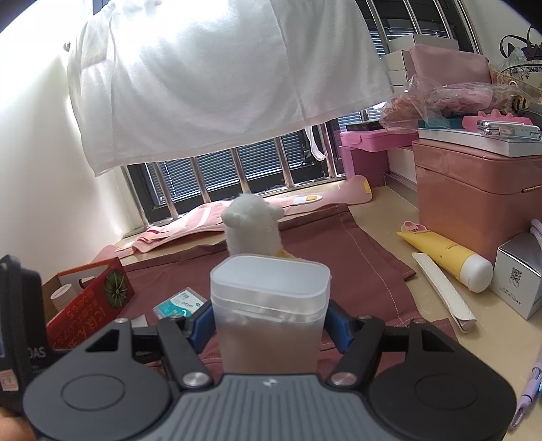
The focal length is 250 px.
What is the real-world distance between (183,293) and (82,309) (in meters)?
0.151

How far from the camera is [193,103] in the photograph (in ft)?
1.933

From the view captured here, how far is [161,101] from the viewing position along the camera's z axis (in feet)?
1.924

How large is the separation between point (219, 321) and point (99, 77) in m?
0.896

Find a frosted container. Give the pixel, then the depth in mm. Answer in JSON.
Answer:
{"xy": [269, 305], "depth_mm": 108}

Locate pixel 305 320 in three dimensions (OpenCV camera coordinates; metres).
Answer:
(0.015, 0.033, 0.107)

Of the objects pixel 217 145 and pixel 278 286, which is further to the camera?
pixel 217 145

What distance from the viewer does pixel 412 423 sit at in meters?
0.036

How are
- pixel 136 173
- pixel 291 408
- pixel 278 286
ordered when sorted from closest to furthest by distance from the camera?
pixel 291 408 → pixel 278 286 → pixel 136 173

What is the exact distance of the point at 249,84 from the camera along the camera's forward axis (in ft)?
1.843

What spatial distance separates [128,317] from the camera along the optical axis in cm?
31.4

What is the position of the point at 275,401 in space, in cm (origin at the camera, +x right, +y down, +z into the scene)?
(0.1, 3.5, 4.9)

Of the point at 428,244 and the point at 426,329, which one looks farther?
the point at 428,244

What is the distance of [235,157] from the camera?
27.97 inches

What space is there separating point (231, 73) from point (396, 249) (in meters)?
0.581

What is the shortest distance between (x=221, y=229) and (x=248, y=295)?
0.452 m

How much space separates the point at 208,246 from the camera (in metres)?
0.436

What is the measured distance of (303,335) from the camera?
0.109 metres
